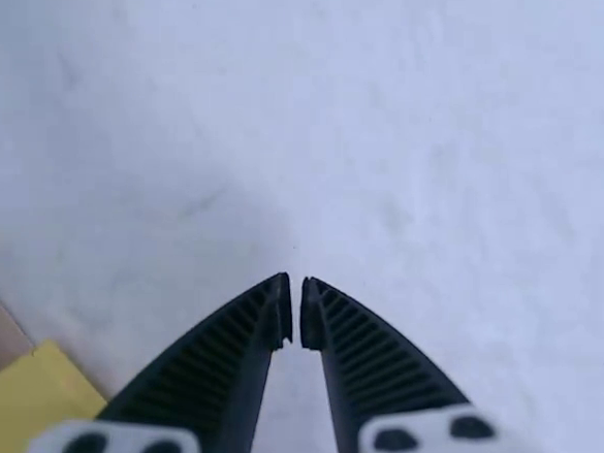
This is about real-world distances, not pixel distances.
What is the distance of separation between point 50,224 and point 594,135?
0.169 metres

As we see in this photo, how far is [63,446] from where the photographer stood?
0.244 feet

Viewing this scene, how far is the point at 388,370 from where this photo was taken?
0.093m

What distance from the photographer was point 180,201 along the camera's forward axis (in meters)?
0.149

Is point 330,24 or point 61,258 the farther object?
point 61,258

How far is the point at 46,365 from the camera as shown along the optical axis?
163mm

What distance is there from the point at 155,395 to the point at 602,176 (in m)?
0.131

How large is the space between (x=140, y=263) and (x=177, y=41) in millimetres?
71

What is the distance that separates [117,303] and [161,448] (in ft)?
0.314

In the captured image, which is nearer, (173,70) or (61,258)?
(173,70)

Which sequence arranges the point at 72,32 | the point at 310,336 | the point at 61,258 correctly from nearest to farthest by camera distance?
the point at 310,336, the point at 72,32, the point at 61,258

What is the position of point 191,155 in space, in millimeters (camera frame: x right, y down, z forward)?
(-34, -22, 143)

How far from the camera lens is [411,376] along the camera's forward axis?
9.2 centimetres

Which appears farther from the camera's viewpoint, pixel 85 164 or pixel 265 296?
pixel 85 164

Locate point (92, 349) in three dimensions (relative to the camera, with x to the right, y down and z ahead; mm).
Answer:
(-73, 43, 168)

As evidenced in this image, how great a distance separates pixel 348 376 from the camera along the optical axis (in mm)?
93

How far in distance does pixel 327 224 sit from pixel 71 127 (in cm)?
8.4

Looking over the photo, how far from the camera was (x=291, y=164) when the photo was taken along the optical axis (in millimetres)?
142

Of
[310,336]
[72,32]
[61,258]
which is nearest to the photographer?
[310,336]

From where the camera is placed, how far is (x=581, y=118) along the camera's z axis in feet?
0.427

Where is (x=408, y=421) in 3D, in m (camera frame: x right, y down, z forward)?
(0.018, 0.033, 0.079)

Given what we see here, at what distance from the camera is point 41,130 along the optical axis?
0.480 feet
